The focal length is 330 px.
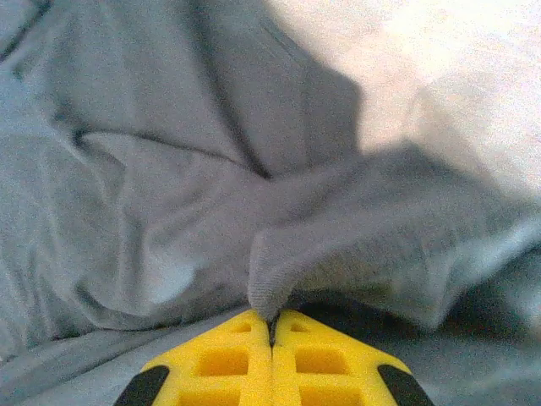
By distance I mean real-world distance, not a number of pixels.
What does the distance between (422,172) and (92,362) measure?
269 millimetres

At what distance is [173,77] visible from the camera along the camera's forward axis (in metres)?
0.19

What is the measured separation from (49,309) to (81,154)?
160mm

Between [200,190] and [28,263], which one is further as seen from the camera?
[28,263]

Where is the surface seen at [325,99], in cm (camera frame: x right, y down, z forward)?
(2.9, -5.2, 16.5)

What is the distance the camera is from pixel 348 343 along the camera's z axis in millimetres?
71

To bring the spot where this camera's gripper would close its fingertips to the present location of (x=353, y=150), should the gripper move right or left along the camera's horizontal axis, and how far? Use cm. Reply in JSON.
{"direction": "right", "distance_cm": 4.2}

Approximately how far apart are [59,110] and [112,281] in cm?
13.1

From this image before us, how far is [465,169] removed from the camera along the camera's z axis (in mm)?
146

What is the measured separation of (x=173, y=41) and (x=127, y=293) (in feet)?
0.55

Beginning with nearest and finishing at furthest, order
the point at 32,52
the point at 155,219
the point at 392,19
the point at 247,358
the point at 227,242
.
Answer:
the point at 247,358
the point at 392,19
the point at 227,242
the point at 155,219
the point at 32,52

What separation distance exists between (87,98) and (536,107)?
0.833ft

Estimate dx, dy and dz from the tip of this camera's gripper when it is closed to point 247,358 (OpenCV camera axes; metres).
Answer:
(-0.006, -0.002, -0.023)

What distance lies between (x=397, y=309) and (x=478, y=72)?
0.10 metres

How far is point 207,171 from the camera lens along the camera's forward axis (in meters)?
0.19

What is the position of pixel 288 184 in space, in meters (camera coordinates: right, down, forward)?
(0.011, -0.010, 0.171)

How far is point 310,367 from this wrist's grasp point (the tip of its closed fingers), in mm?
22

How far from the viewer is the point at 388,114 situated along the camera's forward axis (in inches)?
6.07

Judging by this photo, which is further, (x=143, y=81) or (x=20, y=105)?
(x=20, y=105)

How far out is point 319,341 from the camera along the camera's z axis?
0.07 metres

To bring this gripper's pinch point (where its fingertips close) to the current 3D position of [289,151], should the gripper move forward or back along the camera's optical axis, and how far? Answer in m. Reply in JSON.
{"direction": "forward", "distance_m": 0.084}

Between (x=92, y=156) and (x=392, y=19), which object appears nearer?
(x=392, y=19)

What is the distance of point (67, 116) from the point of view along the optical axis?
239 mm

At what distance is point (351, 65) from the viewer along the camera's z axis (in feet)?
0.51

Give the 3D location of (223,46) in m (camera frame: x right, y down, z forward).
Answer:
(-0.023, -0.085, 0.179)

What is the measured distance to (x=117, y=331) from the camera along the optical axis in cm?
25.6

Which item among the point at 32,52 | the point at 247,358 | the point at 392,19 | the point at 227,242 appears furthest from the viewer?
the point at 32,52
